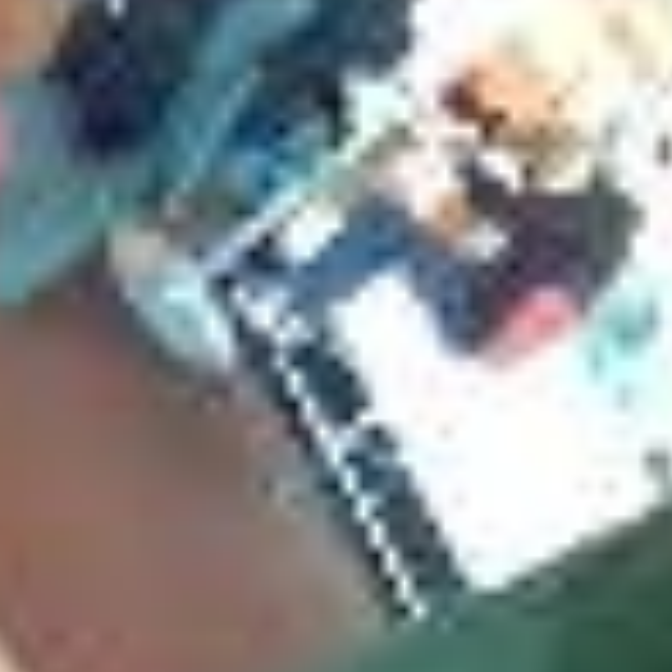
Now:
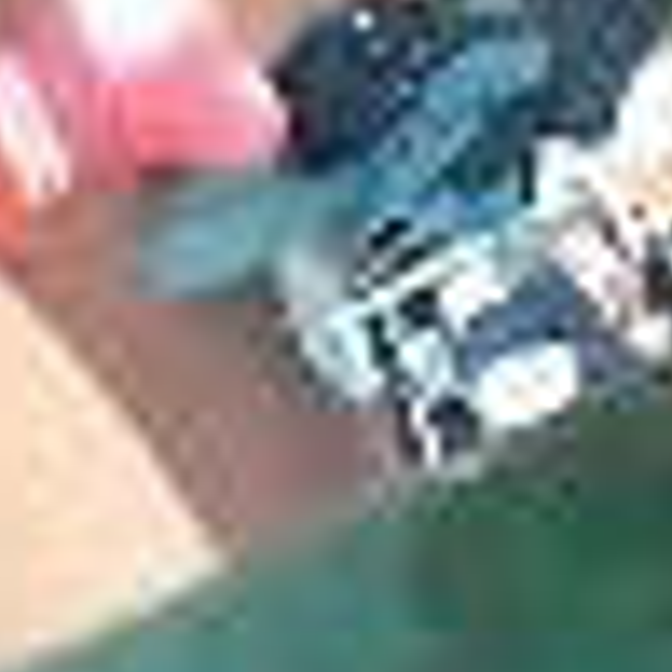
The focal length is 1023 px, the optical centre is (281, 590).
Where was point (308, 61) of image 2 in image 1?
[74, 50]
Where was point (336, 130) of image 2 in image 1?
[116, 112]
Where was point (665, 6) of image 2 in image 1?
out of view
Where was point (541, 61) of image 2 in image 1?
[307, 0]
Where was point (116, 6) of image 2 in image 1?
out of view
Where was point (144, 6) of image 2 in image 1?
out of view
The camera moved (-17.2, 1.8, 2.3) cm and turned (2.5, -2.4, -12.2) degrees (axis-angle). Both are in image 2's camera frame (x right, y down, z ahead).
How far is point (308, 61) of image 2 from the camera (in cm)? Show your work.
Match in image 1: (74, 50)
Lens distortion: too large to triangulate
Depth by eye ≈ 231.5 cm
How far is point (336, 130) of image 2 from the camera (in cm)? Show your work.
Match in image 1: (116, 112)
Lens distortion: too large to triangulate
Depth by eye ≈ 233.0 cm
